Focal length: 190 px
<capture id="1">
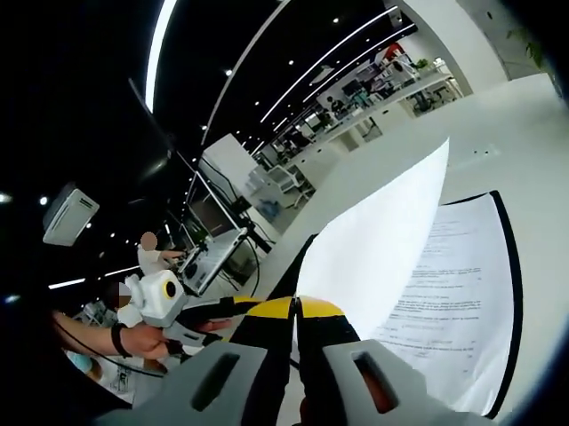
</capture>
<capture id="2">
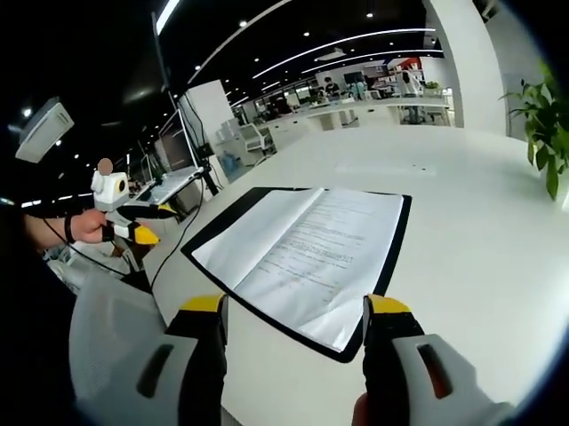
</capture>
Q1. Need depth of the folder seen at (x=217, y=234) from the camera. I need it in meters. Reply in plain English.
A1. Relative to the camera, the folder seen at (x=217, y=234) sits at a depth of 0.45 m.

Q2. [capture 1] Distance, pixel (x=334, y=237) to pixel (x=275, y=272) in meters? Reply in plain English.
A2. Measured in 3D, the distance from pixel (x=334, y=237) to pixel (x=275, y=272) is 0.41 m.

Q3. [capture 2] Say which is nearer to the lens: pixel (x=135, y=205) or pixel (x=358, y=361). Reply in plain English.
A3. Out of pixel (x=135, y=205) and pixel (x=358, y=361), closest to the camera is pixel (x=358, y=361).

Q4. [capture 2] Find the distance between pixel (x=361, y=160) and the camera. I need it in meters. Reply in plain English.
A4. The distance between the lens and pixel (x=361, y=160) is 0.53 m.

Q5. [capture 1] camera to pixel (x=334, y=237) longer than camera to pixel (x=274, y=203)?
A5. No.

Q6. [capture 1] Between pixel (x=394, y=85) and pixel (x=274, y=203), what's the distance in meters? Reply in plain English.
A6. Pixel (x=394, y=85) and pixel (x=274, y=203) sit about 4.01 m from each other.

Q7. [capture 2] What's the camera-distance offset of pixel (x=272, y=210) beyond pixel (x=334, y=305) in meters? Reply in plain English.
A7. The depth of pixel (x=272, y=210) exceeds that of pixel (x=334, y=305) by 0.25 m.

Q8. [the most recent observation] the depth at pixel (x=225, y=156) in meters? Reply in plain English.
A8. Pixel (x=225, y=156) has a depth from the camera of 3.94 m.

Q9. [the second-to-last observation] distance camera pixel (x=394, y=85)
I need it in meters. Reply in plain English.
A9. The distance between the lens and pixel (x=394, y=85) is 3.03 m.

